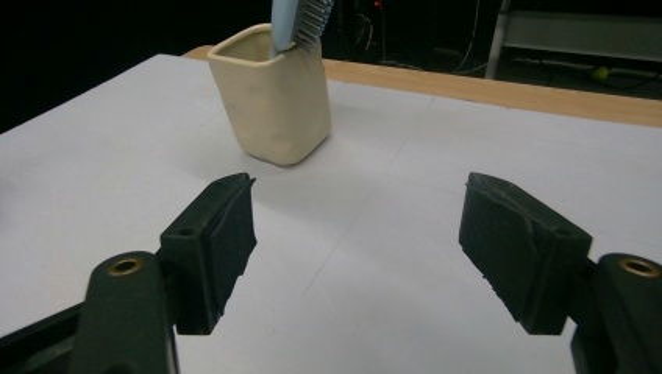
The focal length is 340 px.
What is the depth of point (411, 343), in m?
0.20
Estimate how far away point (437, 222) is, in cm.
26.2
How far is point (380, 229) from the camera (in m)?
0.26
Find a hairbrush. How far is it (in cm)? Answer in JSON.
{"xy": [294, 19], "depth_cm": 23.9}
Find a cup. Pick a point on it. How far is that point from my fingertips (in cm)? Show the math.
Where the fingertips would meet: pixel (357, 206), depth ~ 11.2 cm
Cup: pixel (275, 94), depth ~ 27.4 cm
Forward = object depth - fingertip depth = 27.4 - 11.2 = 16.2 cm
Right of the fingertips ~ -5.3 cm
Down from the fingertips ~ -8.1 cm
Distance = sqrt(forward**2 + right**2 + down**2) = sqrt(16.2**2 + (-5.3)**2 + (-8.1)**2) = 18.9 cm
